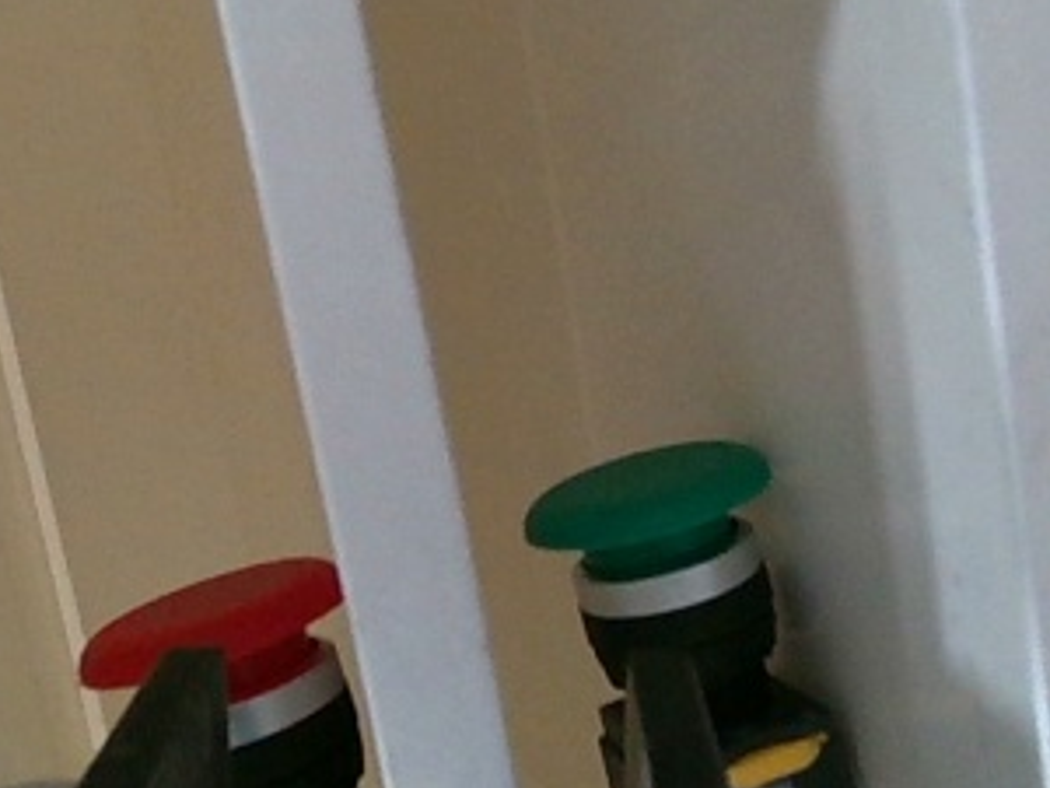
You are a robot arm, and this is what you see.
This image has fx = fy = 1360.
**Question:** how long is the green-capped button at [652, 513] actually, not in the image
(Unit: metres)
**Answer:** 0.036 m

